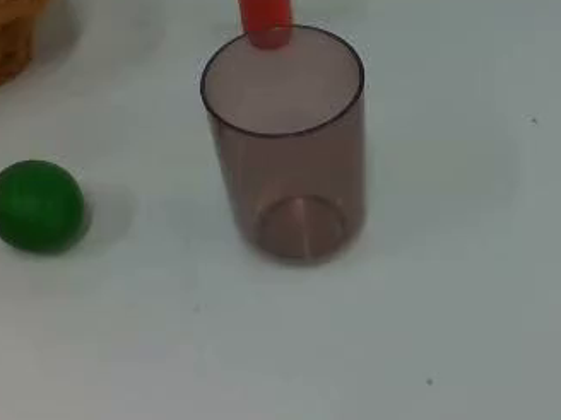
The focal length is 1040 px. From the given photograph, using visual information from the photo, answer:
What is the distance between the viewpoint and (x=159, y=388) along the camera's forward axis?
1.507ft

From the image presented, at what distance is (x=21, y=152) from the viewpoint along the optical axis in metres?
0.565

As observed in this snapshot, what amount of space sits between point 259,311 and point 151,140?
0.131 meters

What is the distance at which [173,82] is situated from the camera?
59.2 centimetres

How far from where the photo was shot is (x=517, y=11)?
1.990ft

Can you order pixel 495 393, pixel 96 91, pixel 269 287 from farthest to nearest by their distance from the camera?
pixel 96 91
pixel 269 287
pixel 495 393

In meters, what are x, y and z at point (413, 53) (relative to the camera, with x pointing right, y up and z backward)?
(0.075, 0.089, -0.590)

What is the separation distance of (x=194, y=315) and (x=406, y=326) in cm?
9.8

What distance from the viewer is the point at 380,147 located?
0.543m

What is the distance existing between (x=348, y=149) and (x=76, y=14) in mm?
267

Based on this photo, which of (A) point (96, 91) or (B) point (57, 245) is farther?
(A) point (96, 91)

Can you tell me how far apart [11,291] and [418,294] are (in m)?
0.192

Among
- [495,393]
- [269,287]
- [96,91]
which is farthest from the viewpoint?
[96,91]

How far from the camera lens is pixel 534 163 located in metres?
0.525

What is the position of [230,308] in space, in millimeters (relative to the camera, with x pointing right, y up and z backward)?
(-23, -46, -484)

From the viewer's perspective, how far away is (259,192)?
0.449 meters

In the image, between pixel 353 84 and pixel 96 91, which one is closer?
pixel 353 84

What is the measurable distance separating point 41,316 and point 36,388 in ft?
0.128

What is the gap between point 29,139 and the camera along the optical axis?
1.873 feet

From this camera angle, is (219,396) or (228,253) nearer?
(219,396)

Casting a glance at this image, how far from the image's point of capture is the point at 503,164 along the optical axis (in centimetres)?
52.6

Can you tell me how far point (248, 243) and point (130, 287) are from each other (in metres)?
0.059

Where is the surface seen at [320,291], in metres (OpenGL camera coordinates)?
(0.019, -0.038, -0.485)
